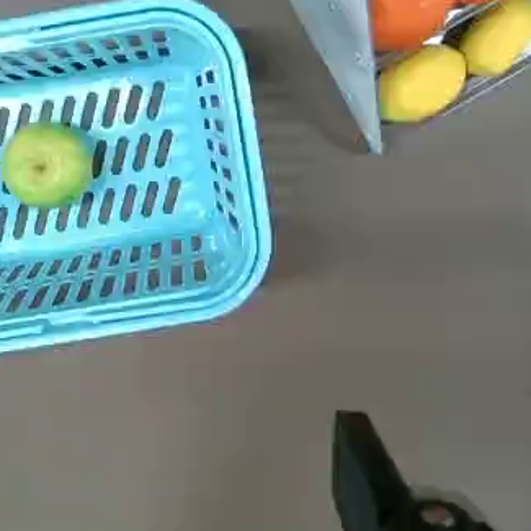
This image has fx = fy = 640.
[request] If the gripper and the green apple were listed in the camera's left-to-right order, would the green apple come last?
[reply] no
[request] When the green apple is dragged toward the photo's centre, which side of it trails, right or left?
[reply] left
